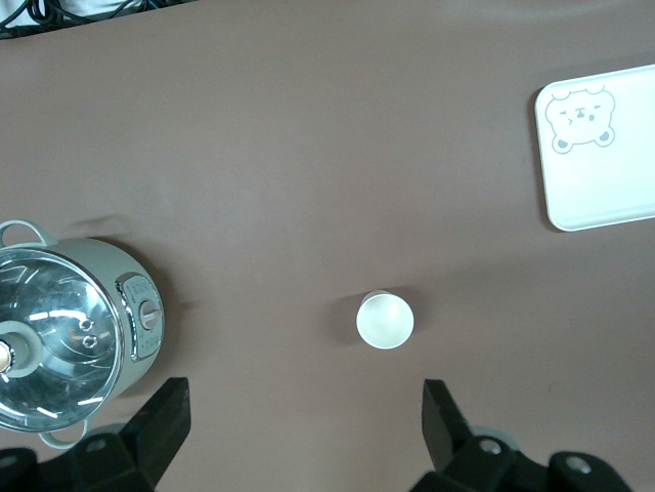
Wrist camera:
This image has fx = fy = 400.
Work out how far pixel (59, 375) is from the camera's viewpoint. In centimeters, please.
52.6 cm.
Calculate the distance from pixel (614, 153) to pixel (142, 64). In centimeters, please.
72.8 cm.
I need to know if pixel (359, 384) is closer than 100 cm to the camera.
Yes.
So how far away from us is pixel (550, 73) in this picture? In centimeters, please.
58.7 cm.
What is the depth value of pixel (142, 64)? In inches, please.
23.6 in.
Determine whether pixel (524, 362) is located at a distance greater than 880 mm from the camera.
No.
